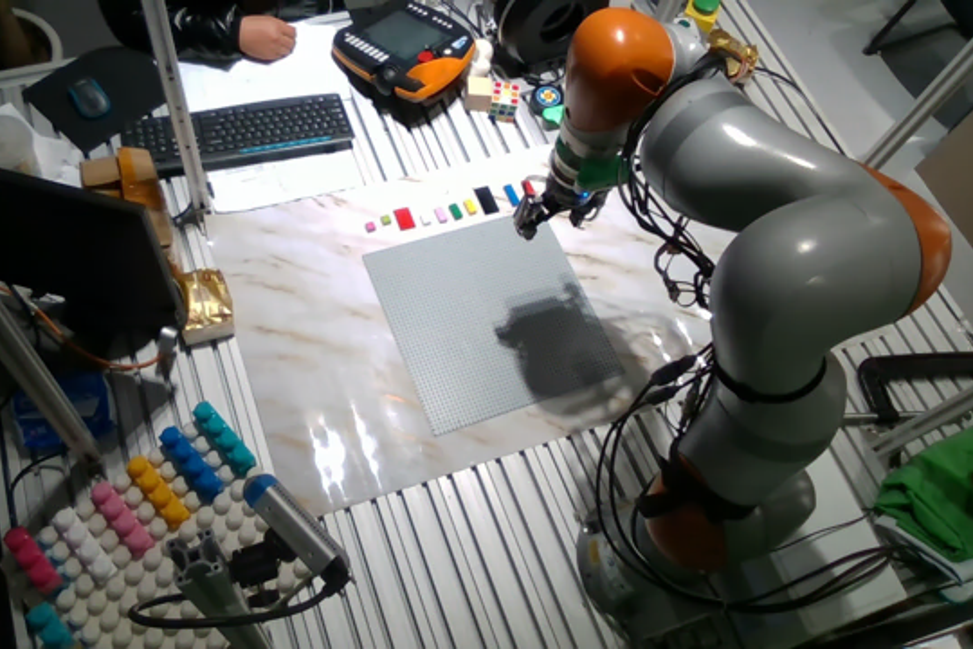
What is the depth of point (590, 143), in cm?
108.0
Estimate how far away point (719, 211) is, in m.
0.85
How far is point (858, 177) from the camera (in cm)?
76.4
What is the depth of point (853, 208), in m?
0.72
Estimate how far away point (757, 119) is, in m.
0.83
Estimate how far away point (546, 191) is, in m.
1.23
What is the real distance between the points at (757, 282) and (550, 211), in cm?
57.3
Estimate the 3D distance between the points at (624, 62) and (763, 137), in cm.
20.6
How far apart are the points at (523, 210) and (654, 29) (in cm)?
35.6
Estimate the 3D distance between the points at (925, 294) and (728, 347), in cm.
17.1
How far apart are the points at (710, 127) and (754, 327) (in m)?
0.23
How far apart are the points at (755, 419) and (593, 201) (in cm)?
55.9
